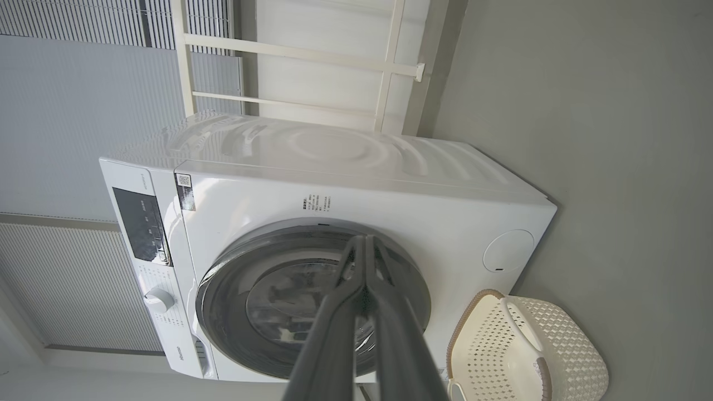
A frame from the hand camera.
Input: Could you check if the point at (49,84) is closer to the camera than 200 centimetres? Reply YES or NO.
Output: YES
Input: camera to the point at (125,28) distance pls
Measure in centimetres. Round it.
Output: 77 centimetres
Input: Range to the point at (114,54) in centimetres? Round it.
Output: 81 centimetres
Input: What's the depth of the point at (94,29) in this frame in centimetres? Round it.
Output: 78 centimetres
